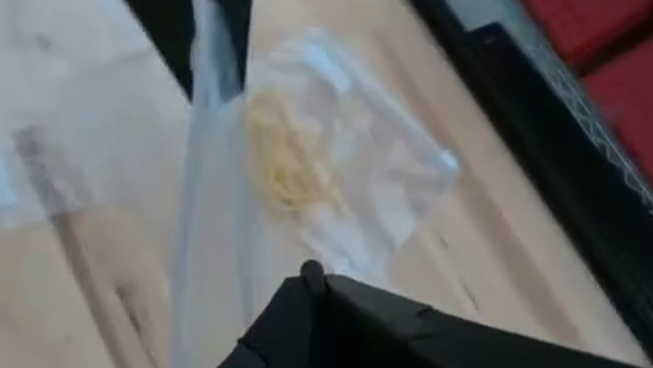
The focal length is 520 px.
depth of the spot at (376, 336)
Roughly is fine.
approx. 8 cm
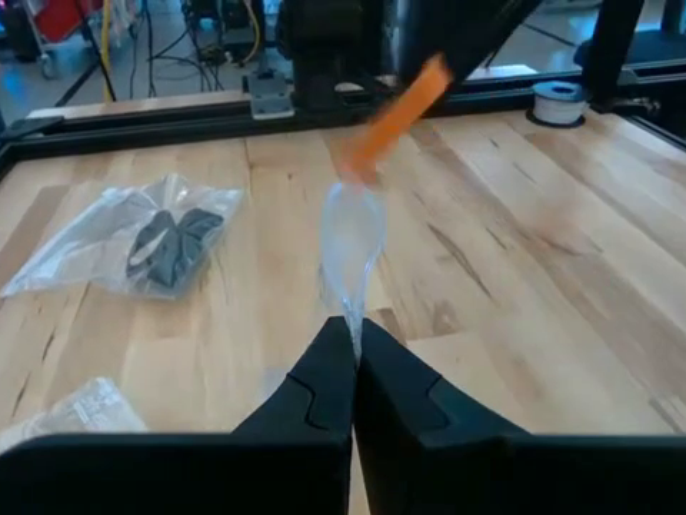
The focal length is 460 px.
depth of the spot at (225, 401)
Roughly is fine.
approx. 26 cm
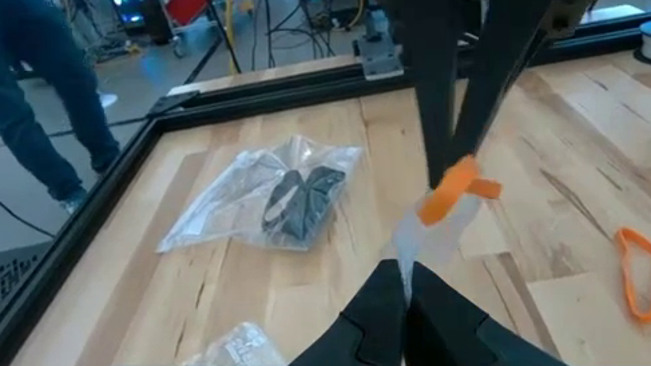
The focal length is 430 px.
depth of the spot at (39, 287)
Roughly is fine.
approx. 36 cm
